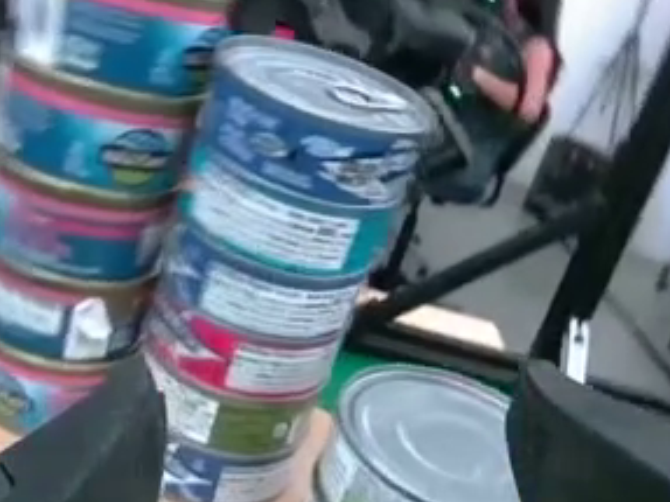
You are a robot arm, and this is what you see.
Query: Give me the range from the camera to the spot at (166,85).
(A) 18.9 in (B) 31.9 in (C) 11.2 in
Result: (C) 11.2 in
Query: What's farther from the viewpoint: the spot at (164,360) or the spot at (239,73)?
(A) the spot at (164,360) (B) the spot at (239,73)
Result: (A) the spot at (164,360)
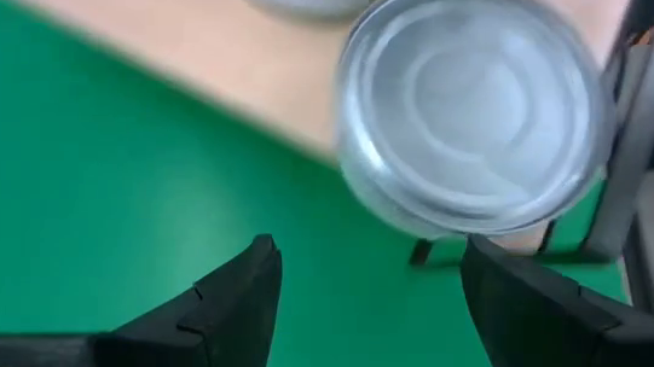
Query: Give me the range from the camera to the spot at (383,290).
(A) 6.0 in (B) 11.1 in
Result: (B) 11.1 in
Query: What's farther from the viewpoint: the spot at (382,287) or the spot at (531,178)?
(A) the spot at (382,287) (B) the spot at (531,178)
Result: (A) the spot at (382,287)
